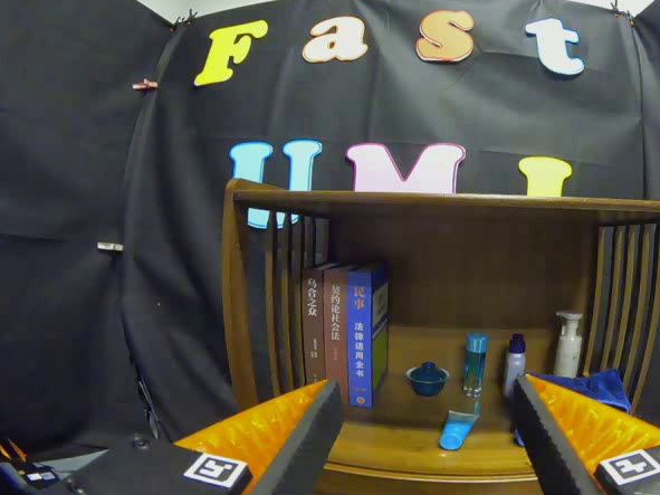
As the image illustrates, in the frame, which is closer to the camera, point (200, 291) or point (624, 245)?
point (624, 245)

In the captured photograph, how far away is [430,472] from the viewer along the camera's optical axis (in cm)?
36.9

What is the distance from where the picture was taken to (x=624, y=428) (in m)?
0.068

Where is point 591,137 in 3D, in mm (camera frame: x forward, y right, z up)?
(848, 767, 384)

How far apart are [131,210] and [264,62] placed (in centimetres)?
78.3

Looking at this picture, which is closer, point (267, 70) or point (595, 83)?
point (595, 83)

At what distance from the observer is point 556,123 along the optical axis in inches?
34.80

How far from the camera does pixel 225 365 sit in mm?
1226

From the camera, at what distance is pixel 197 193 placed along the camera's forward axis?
120.8 centimetres

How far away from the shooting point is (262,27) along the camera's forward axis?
1207 mm

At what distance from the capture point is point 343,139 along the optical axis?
107.6 cm

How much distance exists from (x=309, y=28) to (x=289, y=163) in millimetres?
633

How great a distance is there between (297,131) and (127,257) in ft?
2.670

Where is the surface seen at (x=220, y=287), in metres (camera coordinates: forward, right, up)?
(1.189, -0.373, -0.153)

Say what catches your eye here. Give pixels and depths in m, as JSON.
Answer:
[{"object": "dark wooden hutch", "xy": [476, 259], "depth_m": 0.663}, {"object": "shut drawer", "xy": [420, 489], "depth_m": 0.365}]

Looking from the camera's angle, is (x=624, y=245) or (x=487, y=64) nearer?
(x=624, y=245)

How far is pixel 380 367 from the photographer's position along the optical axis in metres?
0.634

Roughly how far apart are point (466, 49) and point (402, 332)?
3.378ft
